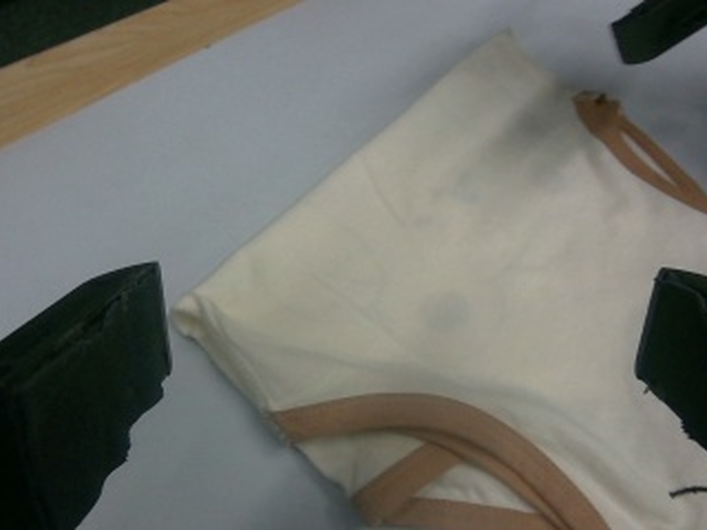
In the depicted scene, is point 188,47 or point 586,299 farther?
point 188,47

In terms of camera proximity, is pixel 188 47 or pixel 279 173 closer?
pixel 279 173

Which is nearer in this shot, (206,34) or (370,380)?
(370,380)

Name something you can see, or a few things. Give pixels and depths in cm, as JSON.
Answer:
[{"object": "cream cloth", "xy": [465, 274], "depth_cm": 22.8}]

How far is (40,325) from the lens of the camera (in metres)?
0.067

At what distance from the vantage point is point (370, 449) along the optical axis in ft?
0.587

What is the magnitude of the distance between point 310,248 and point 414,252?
5.0 centimetres

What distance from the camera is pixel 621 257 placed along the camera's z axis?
241 mm

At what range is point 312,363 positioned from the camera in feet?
0.645

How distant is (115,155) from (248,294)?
115 mm

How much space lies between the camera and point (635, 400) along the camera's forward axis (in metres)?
0.197

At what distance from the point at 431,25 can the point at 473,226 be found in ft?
0.629

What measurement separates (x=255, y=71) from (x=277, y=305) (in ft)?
0.561

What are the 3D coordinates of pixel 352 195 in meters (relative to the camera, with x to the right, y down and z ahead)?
(-0.001, -0.036, 0.251)

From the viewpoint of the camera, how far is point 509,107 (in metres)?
0.305

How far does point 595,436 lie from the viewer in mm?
187

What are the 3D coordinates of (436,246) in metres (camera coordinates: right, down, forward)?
(0.041, -0.009, 0.236)

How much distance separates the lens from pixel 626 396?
0.650 ft
